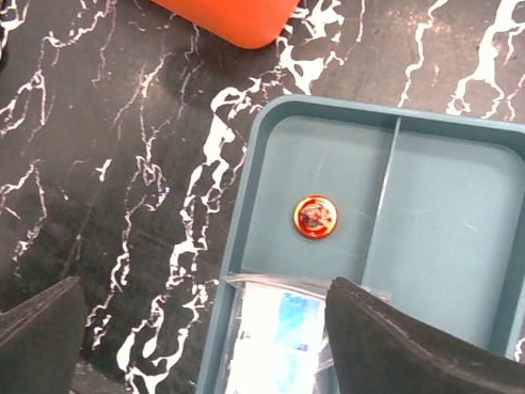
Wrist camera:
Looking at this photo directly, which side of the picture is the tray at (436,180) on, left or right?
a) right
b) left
a
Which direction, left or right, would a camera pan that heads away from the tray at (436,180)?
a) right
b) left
b
